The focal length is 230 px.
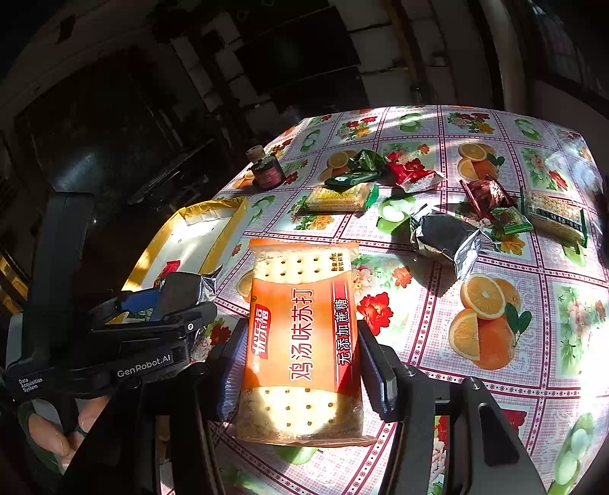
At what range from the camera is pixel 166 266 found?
0.393 m

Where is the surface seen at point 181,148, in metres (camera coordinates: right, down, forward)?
(-1.844, -1.771, 2.965)

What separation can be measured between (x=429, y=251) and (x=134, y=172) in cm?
349.4

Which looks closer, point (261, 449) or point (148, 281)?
point (261, 449)

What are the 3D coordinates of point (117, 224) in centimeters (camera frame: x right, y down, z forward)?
(-229.6, -47.5, 224.2)

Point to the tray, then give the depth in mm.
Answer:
(225, 232), 333 mm

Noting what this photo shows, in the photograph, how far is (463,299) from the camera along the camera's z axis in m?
0.170

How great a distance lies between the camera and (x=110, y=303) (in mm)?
147

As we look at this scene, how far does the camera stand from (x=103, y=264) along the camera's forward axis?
2076mm

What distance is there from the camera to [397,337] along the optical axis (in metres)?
0.177

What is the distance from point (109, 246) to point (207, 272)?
2.900 m

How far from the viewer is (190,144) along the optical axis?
3.003m

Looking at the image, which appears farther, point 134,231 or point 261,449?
point 134,231

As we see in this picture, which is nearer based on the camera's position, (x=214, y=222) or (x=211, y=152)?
(x=214, y=222)

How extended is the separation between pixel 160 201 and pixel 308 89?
1.906m

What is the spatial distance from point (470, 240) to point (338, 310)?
16.2 cm

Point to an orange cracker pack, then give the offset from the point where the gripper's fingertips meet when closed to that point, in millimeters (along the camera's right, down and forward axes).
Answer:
[305,331], offset (1, -4, -21)

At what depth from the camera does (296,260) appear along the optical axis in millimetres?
134

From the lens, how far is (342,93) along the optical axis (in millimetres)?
1944
